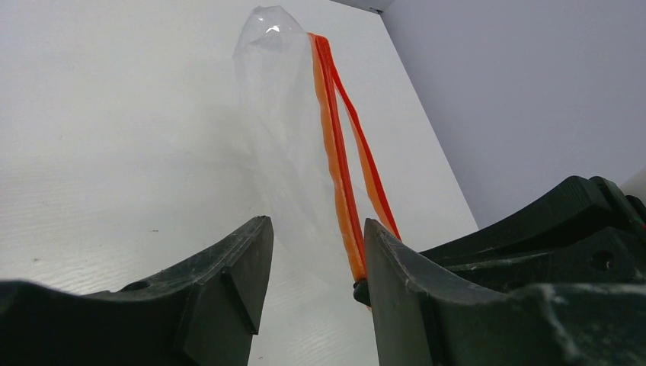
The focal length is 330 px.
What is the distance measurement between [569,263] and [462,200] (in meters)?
0.59

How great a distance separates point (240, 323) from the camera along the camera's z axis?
9.8 cm

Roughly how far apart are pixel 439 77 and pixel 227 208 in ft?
1.93

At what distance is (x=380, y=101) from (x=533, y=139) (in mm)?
303

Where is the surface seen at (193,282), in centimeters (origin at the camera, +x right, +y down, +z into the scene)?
(-3.0, 2.2, 7.4)

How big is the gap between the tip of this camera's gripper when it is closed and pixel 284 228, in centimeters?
27.6

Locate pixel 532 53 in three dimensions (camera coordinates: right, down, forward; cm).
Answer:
(38.2, -24.8, 61.1)

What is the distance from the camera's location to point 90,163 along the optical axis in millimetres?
318

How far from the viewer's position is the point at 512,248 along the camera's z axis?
15.8cm

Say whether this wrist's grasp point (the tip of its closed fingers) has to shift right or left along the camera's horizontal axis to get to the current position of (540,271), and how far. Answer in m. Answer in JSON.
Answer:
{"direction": "right", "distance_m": 0.097}

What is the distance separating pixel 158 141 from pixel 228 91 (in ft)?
0.41

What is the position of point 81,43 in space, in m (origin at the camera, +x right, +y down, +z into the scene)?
(-0.267, -0.156, 0.354)

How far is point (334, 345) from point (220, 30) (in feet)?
1.50

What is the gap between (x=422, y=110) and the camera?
2.428ft

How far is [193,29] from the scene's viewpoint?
0.45m

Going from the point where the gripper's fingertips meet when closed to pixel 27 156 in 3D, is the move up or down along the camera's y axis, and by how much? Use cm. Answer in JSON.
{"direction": "up", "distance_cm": 4.3}

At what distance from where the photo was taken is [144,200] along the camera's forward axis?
33.4 cm

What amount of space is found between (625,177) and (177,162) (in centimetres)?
69.0

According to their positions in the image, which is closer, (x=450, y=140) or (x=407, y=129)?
(x=407, y=129)

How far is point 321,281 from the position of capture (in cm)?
42.2

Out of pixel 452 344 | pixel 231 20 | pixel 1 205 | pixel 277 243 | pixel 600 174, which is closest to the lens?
pixel 452 344

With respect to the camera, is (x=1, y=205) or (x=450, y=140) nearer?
(x=1, y=205)

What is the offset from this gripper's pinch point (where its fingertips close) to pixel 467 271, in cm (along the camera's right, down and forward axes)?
(7.5, 2.6, 1.5)

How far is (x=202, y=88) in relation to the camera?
0.42m

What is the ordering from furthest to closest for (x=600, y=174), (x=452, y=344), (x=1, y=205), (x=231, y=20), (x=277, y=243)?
1. (x=600, y=174)
2. (x=231, y=20)
3. (x=277, y=243)
4. (x=1, y=205)
5. (x=452, y=344)

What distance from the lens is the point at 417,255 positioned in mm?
97

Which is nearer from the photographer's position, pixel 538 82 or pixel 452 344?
pixel 452 344
